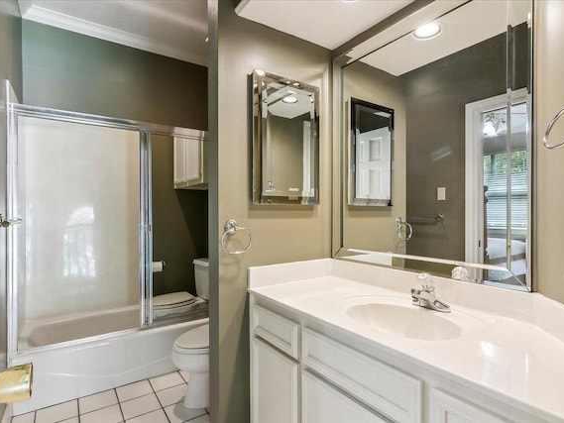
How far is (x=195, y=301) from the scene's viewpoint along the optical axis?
2843 millimetres

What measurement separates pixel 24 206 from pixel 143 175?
2.94 ft

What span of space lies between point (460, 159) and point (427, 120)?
0.89 ft

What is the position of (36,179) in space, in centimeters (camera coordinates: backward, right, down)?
(-258, -194, -25)

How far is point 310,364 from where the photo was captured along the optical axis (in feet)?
3.96

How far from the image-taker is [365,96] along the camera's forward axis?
5.90 ft

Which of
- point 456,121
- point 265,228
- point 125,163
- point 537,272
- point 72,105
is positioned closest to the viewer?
point 537,272

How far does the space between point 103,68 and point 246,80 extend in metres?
1.60

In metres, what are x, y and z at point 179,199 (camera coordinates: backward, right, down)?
(-3.15, -0.99, -0.12)

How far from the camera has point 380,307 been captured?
1357mm

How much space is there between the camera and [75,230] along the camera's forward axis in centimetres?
274

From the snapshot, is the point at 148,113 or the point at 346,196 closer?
the point at 346,196

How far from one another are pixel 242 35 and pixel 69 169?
79.0 inches

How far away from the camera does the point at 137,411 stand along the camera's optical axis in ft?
6.40

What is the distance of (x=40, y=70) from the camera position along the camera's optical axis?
2350mm

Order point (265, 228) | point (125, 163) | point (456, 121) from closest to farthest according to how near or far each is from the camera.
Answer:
point (456, 121) < point (265, 228) < point (125, 163)

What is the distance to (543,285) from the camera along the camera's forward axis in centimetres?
104

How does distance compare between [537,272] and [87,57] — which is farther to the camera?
[87,57]

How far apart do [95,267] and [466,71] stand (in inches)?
120

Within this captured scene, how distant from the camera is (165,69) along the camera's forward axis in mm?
2808

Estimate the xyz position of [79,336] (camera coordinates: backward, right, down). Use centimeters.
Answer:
(-244, -151, 94)

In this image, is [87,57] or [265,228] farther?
[87,57]

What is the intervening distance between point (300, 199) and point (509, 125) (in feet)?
3.26
